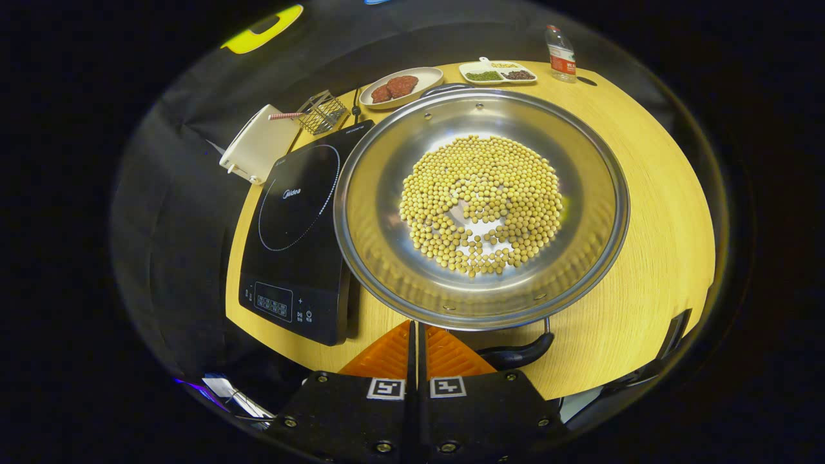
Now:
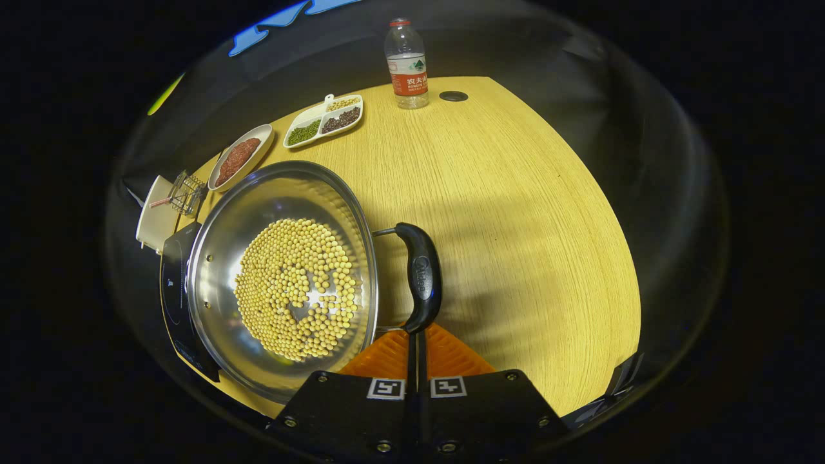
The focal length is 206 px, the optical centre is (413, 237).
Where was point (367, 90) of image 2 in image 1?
[519, 61]
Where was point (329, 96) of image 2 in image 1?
[483, 58]
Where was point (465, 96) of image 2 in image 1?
[595, 84]
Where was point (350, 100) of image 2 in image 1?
[508, 64]
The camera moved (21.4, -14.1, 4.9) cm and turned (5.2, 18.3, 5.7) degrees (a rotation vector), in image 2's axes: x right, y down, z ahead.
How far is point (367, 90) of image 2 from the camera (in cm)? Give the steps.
Match in image 1: (519, 61)
Lens distortion: too large to triangulate
Depth ≈ 35.5 cm
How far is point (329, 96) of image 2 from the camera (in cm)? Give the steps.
Match in image 1: (483, 58)
Lens distortion: too large to triangulate
Depth ≈ 33.6 cm
